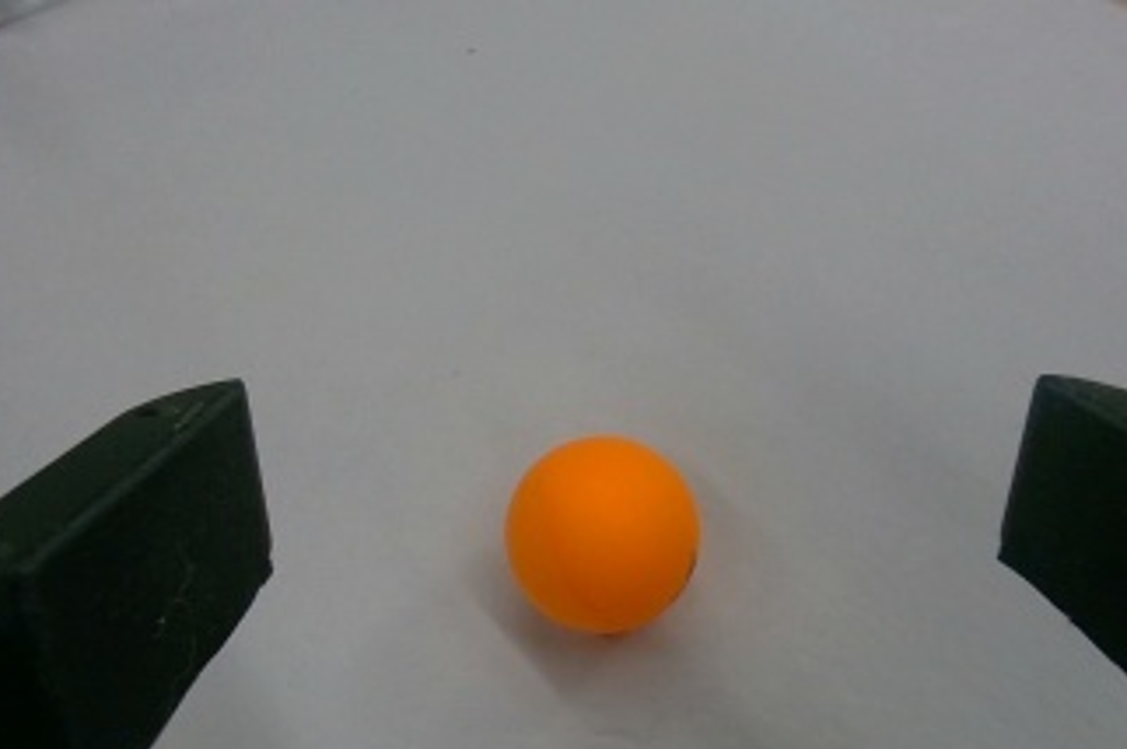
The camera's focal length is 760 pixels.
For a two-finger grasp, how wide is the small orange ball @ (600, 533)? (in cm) Roughly 3.9 centimetres.
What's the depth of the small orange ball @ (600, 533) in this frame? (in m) Roughly 0.144 metres.
